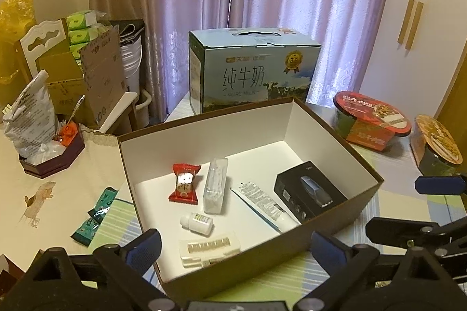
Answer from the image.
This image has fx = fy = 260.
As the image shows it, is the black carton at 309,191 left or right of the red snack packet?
right
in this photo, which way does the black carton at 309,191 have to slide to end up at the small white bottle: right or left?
left
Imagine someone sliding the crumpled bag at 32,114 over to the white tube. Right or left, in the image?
right
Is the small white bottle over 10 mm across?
Yes.
